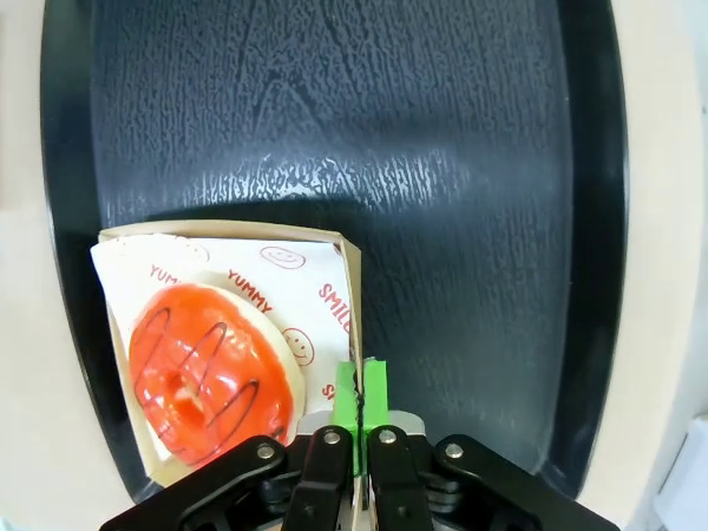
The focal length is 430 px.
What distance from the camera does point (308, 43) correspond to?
0.605 ft

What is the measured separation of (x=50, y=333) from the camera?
0.234 metres

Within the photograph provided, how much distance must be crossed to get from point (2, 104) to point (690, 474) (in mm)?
1988

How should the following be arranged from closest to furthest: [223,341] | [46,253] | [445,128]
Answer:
[223,341] → [445,128] → [46,253]

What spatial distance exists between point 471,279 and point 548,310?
0.048 m

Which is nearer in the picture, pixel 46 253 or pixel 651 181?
pixel 651 181

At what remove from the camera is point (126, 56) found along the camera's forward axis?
186 millimetres

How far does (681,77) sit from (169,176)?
292 mm

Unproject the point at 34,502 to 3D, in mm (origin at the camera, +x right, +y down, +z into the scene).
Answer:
(-308, 227, 283)

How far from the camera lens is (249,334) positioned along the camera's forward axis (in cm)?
15.0

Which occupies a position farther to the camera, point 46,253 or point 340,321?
point 46,253

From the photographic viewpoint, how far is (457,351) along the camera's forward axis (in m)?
0.217

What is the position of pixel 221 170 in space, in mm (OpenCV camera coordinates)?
(-65, -47, 199)

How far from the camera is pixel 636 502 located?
0.815 ft

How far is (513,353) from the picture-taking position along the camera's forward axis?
21.6 centimetres

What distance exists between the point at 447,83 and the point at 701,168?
165mm

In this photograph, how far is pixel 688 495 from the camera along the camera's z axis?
109.3 centimetres
